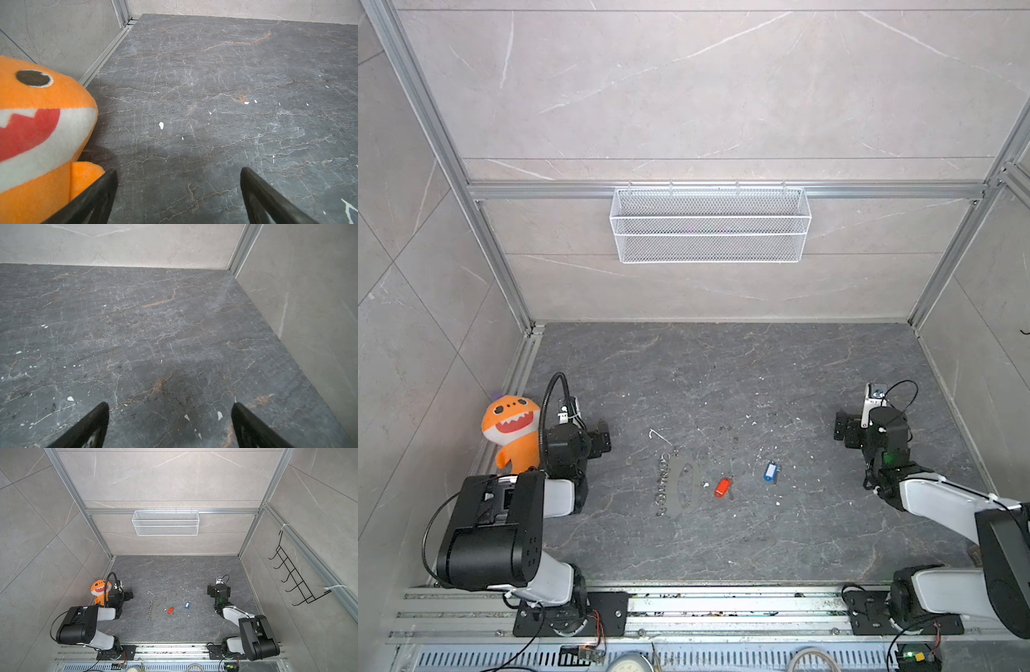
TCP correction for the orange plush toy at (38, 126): Left: 10.8 cm, up: 3.1 cm
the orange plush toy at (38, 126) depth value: 9.7 cm
